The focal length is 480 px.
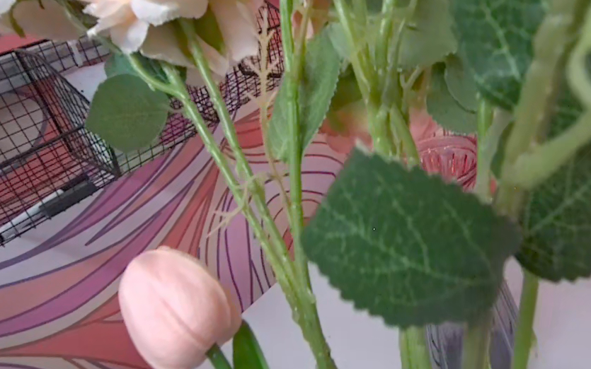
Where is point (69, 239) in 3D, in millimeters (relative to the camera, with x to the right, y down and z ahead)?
(-255, 62, 651)

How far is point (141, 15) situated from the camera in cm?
21.1

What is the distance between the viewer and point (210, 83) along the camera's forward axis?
0.230 metres

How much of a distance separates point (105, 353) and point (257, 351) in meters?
0.565

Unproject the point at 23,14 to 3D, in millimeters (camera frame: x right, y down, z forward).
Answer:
(-113, -70, 243)

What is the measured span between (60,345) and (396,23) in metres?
0.637

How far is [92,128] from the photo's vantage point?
231 mm

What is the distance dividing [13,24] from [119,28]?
57 millimetres

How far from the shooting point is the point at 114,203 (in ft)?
2.218

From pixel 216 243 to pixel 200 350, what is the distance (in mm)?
603

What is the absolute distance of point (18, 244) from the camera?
0.623 metres

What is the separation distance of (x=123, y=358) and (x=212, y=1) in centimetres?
58.1

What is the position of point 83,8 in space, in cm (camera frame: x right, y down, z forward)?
(-8.8, -7.2, 23.8)

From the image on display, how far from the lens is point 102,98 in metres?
0.229

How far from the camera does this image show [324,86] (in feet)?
0.564

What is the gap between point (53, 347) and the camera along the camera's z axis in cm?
64.8

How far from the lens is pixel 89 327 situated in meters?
0.669
